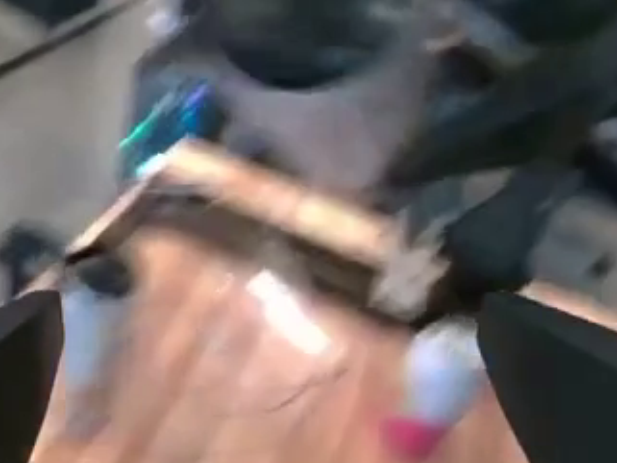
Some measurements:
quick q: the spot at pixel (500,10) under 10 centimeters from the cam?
nope
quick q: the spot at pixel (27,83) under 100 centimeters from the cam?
nope
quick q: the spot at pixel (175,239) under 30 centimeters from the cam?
nope
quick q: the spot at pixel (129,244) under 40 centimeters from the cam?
nope
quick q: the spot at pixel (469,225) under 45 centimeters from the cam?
nope
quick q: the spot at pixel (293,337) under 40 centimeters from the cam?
nope
